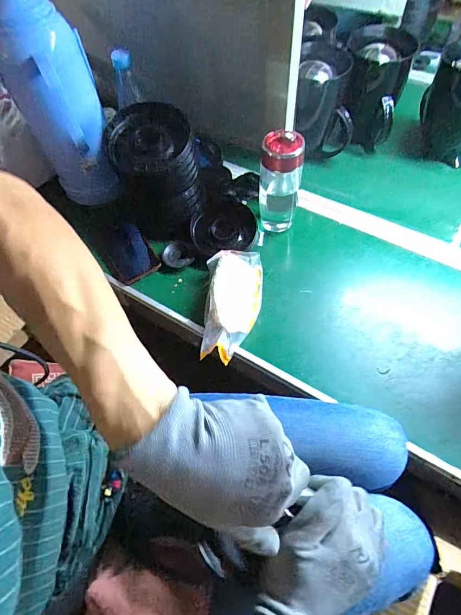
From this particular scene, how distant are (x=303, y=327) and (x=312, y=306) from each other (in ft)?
0.144

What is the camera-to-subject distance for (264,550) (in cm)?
27.9

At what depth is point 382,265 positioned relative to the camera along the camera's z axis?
674mm

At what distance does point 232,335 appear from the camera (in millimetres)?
567

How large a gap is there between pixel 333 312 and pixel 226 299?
18.2 cm

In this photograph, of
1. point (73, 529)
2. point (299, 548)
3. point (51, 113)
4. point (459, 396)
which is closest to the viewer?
point (299, 548)

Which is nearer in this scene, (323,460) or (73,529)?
(73,529)

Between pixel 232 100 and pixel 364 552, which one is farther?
pixel 232 100

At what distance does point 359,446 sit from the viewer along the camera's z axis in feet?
1.347

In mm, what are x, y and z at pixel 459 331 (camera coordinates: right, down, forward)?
(367, 39, 597)

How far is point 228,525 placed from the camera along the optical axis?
26.2 centimetres

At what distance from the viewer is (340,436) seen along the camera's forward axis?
41.8cm

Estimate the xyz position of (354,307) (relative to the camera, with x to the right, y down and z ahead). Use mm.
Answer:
(208, 0, 624)

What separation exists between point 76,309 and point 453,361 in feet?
1.832

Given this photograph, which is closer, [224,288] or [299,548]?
[299,548]

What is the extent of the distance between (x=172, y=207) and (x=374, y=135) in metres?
0.486

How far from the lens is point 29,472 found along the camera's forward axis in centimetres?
27.1

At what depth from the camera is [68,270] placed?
25.8 cm

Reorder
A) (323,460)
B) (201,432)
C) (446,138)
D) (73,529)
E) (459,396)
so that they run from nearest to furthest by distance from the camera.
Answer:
(201,432) → (73,529) → (323,460) → (459,396) → (446,138)

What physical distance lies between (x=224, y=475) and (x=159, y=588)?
0.195 m

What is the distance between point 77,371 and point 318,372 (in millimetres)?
410

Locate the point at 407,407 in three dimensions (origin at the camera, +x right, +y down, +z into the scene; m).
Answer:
(0.254, 0.143, 0.534)

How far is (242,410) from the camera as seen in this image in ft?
0.821
